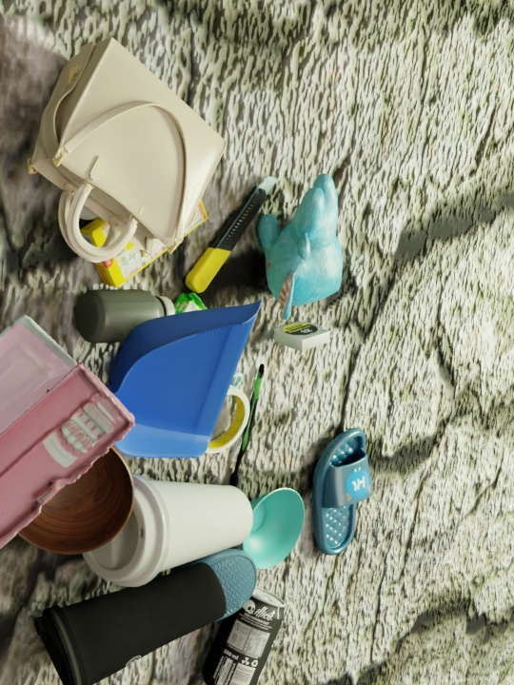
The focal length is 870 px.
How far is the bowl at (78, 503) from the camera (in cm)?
97.6
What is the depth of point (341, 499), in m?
1.310
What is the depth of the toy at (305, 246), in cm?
110.8
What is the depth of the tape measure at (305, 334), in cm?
118.3
